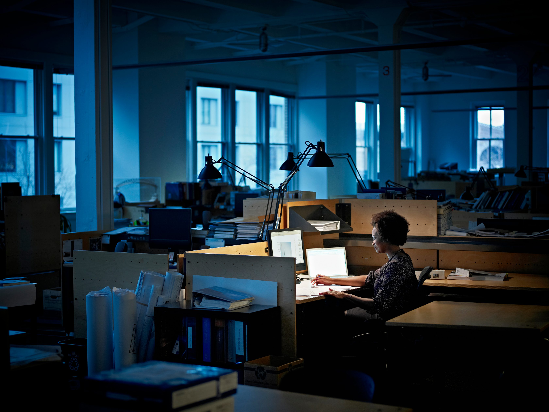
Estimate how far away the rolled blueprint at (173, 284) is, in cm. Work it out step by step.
Opposite edges: (176, 272), (169, 301)
Actual size ≈ 19.3 cm
Size in the image = √((176 − 169)² + (301 − 272)²) = 30 px
Focal length ≈ 550 px
Distance from the camera = focal length × actual size ÷ size in the image = 550 × 19.3 ÷ 30 = 353.8 cm
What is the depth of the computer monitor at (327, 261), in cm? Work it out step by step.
Opposite edges: (307, 264), (346, 264)
Actual size ≈ 33.3 cm
Size in the image = 346 − 307 = 39 px
Distance from the camera = focal length × actual size ÷ size in the image = 550 × 33.3 ÷ 39 = 469.6 cm
